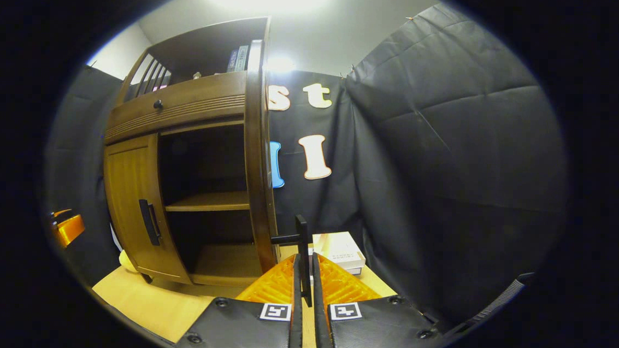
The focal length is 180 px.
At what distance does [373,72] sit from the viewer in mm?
863

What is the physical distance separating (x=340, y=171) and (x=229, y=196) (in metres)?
0.863

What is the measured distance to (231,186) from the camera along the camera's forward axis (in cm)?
71.2

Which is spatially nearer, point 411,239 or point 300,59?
point 411,239

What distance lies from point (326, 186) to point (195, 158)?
0.860 meters

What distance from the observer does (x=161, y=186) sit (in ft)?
1.134

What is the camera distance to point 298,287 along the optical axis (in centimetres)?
8.3

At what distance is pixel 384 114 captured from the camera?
0.829m

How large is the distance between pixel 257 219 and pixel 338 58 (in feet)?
6.019

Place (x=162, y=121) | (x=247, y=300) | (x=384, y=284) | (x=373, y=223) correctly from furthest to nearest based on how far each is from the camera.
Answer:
(x=373, y=223) → (x=384, y=284) → (x=162, y=121) → (x=247, y=300)

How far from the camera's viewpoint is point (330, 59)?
1351 mm

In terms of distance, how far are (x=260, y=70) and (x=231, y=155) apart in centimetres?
64.3

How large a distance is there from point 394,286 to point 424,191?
2.130ft

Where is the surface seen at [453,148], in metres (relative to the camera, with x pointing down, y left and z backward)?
(-0.104, -0.481, -0.439)

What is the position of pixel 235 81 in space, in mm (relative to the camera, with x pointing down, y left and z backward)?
(-274, 186, -366)

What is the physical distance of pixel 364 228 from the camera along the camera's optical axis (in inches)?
43.73

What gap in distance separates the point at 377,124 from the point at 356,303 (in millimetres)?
997

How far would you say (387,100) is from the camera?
784mm

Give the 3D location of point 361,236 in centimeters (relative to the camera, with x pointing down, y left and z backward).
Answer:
(50.2, -37.6, -114.0)

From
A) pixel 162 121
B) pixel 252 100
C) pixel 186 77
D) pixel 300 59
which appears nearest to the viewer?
pixel 252 100

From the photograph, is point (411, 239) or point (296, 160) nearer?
point (411, 239)

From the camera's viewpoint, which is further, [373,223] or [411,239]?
[373,223]

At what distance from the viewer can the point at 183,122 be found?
0.335 m
